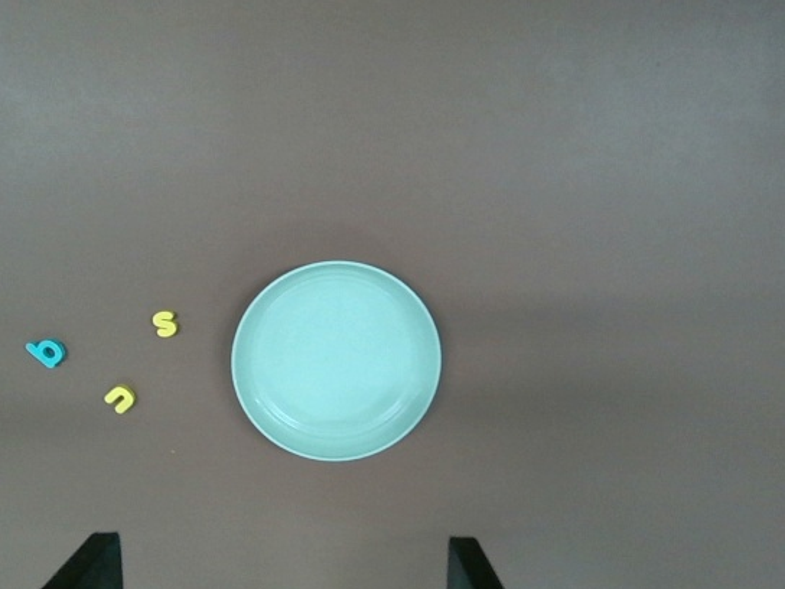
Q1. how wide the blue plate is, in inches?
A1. The blue plate: about 7.8 inches.

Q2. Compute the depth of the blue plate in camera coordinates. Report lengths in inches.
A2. I'd estimate 21.6 inches.

